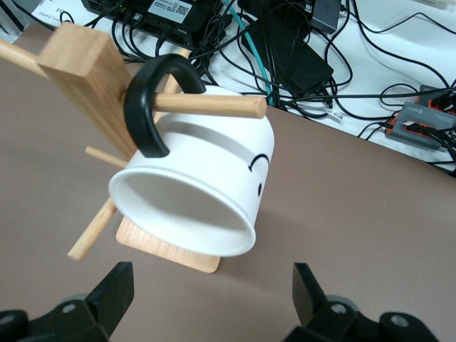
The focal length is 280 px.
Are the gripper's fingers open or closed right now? They are open, with a wide gap between them.
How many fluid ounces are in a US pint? 16 fluid ounces
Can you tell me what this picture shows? A white mug with a black handle hangs on a wooden peg stand, with black gripper fingers at the bottom edge and a tangle of cables and electronics behind.
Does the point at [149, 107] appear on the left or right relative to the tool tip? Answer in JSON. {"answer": "left"}
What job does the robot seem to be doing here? Hanging a mug on a rack or taking it off
